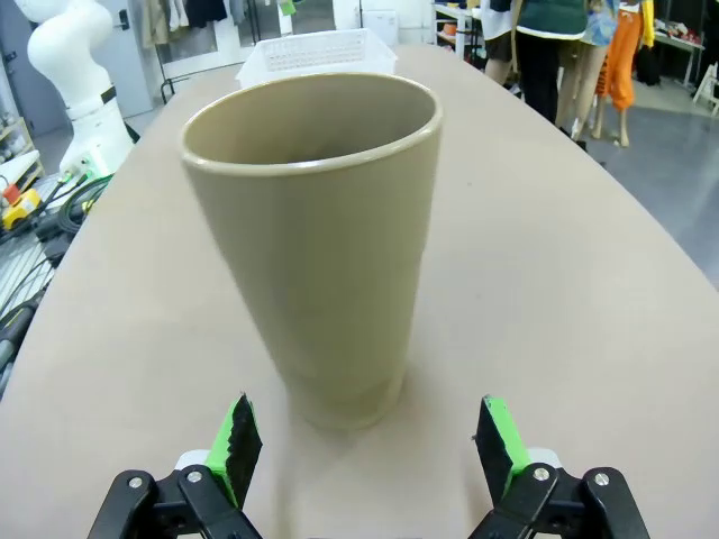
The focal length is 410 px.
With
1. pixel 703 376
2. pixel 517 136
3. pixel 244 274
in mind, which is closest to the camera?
pixel 244 274

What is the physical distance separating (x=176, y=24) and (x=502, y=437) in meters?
4.05

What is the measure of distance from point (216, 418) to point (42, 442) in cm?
13.5

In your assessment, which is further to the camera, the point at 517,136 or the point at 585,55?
the point at 585,55

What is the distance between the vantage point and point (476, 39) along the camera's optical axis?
2346 millimetres

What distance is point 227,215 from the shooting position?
10.9 centimetres

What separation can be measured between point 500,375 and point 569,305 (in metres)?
0.08

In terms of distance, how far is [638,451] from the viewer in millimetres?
180

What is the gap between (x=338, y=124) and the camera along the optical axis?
0.16 meters

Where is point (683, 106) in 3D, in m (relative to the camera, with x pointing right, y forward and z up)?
(3.485, 3.097, 1.966)

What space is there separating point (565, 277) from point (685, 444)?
150 millimetres

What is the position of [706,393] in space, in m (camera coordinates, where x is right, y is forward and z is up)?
(0.230, 0.196, -0.071)

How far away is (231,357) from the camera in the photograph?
0.810 ft

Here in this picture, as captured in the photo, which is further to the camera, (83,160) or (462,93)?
(83,160)

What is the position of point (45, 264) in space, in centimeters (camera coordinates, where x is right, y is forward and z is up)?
(-56.6, 57.2, 4.1)

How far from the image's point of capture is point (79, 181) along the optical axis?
2.242 feet

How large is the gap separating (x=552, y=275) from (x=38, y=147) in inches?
192.24

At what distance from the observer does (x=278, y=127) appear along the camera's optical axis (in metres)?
0.16

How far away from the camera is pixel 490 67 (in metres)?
2.01

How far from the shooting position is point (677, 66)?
11.506 ft

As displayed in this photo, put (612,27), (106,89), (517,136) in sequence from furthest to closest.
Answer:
(612,27) → (106,89) → (517,136)

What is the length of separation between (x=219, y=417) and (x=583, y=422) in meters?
0.21

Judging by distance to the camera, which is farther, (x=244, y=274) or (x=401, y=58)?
(x=401, y=58)
